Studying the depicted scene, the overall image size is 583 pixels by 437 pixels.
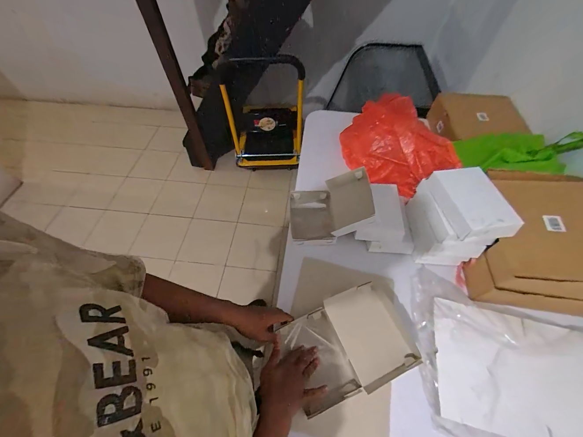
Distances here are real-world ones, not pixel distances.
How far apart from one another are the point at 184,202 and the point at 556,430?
5.597 feet

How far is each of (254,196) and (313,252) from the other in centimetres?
97.9

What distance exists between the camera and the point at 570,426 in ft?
1.494

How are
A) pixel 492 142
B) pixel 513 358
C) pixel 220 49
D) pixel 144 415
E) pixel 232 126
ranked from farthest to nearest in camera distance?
pixel 232 126 → pixel 220 49 → pixel 492 142 → pixel 513 358 → pixel 144 415

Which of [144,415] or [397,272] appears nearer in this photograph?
[144,415]

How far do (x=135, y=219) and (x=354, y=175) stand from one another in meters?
1.375

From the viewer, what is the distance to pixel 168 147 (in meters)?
1.707

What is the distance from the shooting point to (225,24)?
102.9cm

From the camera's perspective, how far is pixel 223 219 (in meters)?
1.494

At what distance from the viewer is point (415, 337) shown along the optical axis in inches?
22.19

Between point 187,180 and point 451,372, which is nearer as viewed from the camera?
point 451,372

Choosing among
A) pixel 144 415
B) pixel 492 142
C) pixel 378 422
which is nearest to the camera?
pixel 144 415

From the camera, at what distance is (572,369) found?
49.3 cm

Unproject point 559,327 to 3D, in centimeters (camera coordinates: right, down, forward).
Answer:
(58.9, 24.1, 54.5)

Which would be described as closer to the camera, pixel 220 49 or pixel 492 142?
pixel 492 142

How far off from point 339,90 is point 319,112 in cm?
85.3

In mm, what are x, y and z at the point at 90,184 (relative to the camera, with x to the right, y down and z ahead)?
(-1282, -215, 1579)

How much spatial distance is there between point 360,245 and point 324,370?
31.3 centimetres

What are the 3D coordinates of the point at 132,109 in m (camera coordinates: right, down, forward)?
(-1.163, -0.793, 1.808)

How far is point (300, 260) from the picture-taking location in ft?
2.170

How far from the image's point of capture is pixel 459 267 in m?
0.673

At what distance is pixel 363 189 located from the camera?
0.647 m

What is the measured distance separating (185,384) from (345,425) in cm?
37.3
